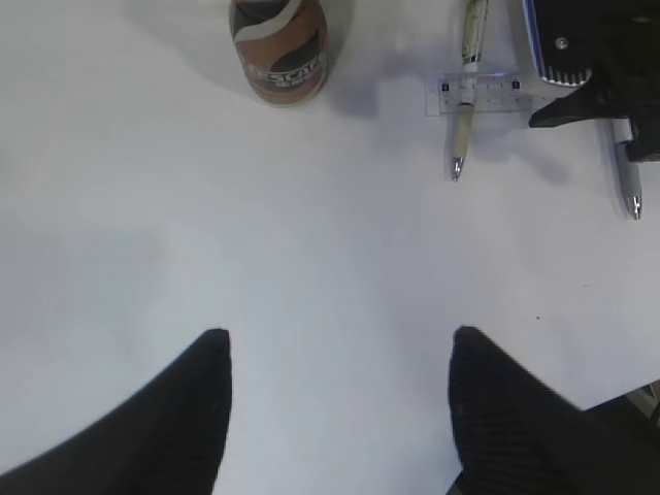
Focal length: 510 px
Question: Based on the wrist camera, what up or down move of the end effector aligns it with the pen seen at (472, 46)? Report lengths in inches. Just the number. Use signs: + is down.
Answer: -2.5

